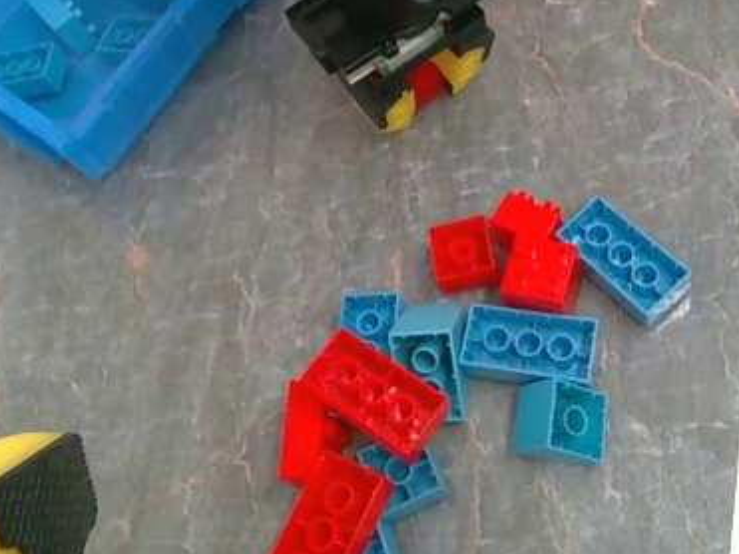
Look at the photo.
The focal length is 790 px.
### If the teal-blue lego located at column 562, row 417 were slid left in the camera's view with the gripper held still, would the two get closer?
Yes

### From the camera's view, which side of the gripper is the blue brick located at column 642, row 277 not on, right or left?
Left

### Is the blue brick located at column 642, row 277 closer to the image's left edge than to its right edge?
No

